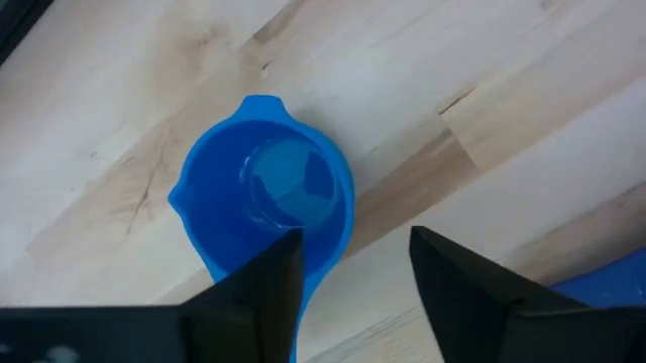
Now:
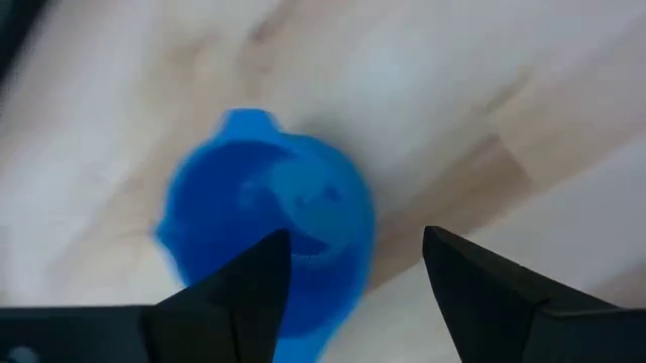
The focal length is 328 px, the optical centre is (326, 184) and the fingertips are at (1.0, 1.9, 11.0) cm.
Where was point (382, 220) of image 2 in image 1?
[360, 196]
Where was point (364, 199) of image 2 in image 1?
[348, 178]
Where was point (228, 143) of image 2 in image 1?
[246, 120]
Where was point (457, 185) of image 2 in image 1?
[418, 169]
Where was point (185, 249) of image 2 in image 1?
[194, 213]
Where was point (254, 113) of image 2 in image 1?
[269, 99]
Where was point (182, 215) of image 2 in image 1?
[194, 182]
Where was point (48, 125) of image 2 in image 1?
[51, 100]
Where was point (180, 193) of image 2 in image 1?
[196, 163]
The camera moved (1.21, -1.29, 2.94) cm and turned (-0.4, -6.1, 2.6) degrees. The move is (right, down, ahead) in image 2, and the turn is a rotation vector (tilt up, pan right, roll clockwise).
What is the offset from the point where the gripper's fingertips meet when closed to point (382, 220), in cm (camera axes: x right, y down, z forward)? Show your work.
Same point in image 1: (360, 196)
Lens distortion: small
Without the rotation = (360, 196) rotated by (0.4, 6.1, -2.6) degrees = (396, 192)
Parallax in y = 192 - 220 = -28 px
Pixels from centre = 192 - 184 = 8 px
Depth = (focal length · move down - pixels from centre · move ahead) / parallax = (328 · (-1.29) - 8 · 2.94) / (-28) = (-423.12 - 23.52) / (-28) = -446.64 / (-28) = 16.0 cm
Right of the camera = (x - centre x) · depth / focal length = (382 - 326) · 16.0 / 328 = 2.7 cm
Down from the camera = (y - centre y) · depth / focal length = (220 - 184) · 16.0 / 328 = 1.8 cm
Offset = (right, down, depth) - fingertips = (2.7, 1.8, 16.0) - (1.0, 1.9, 11.0) = (1.7, -0.1, 5.0) cm
Between the fingers? no
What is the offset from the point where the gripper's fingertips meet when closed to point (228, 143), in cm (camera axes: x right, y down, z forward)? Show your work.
Same point in image 1: (246, 120)
Lens distortion: small
Without the rotation = (246, 120) rotated by (0.4, 6.1, -2.6) degrees = (279, 122)
Parallax in x = 279 - 228 = 51 px
Pixels from centre = 279 - 326 = -47 px
Depth = (focal length · move right - pixels from centre · move ahead) / parallax = (328 · 1.21 - (-47) · 2.94) / 51 = (396.88 - (-138.18)) / 51 = 535.06 / 51 = 10.5 cm
Right of the camera = (x - centre x) · depth / focal length = (228 - 326) · 10.5 / 328 = -3.1 cm
Down from the camera = (y - centre y) · depth / focal length = (143 - 184) · 10.5 / 328 = -1.3 cm
Offset = (right, down, depth) - fingertips = (-3.1, -1.3, 10.5) - (1.0, 1.9, 11.0) = (-4.1, -3.2, -0.5) cm
Between the fingers? no
